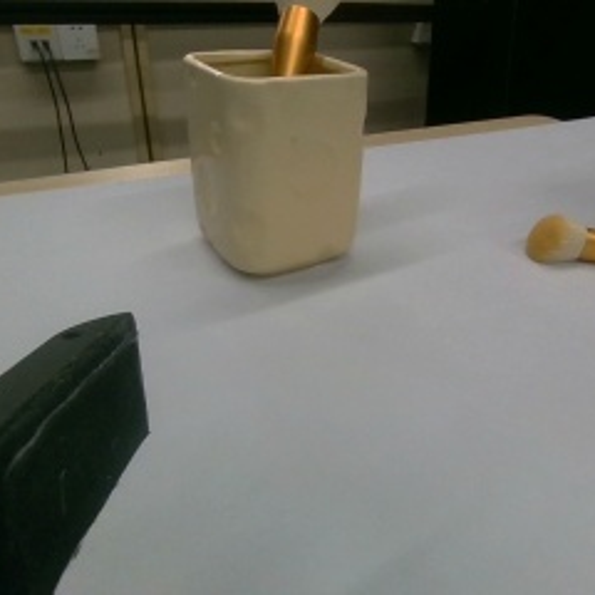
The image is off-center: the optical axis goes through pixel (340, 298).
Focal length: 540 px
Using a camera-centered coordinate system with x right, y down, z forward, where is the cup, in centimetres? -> (-3.1, -6.8, 27.1)
